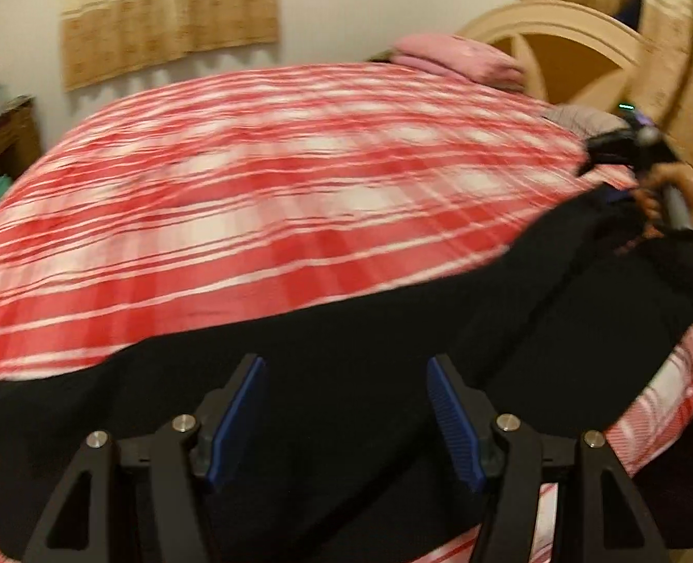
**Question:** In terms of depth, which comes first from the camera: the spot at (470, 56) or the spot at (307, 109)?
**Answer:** the spot at (307, 109)

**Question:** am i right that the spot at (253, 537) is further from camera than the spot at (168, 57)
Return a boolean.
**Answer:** False

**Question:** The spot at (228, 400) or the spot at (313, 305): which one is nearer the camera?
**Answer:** Closer: the spot at (228, 400)

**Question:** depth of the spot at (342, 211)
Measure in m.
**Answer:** That's 0.300 m.

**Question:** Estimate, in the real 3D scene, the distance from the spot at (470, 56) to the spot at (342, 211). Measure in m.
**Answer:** roughly 1.189 m

